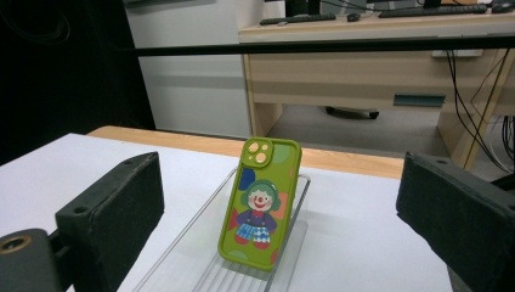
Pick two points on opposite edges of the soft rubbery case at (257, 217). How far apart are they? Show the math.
Real size ≈ 14.8 cm
Endpoints: (246, 264), (277, 139)
Size in the image = √((277 − 246)² + (264 − 139)²) = 129 px
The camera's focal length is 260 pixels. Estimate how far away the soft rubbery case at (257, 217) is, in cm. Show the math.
Distance = focal length × real size ÷ size in the image = 260 × 14.8 ÷ 129 = 29.8 cm
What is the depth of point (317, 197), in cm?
38.6
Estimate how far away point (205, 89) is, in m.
1.704
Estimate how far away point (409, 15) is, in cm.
127.0
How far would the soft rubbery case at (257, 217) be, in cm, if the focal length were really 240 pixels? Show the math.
Distance = focal length × real size ÷ size in the image = 240 × 14.8 ÷ 129 = 27.5 cm
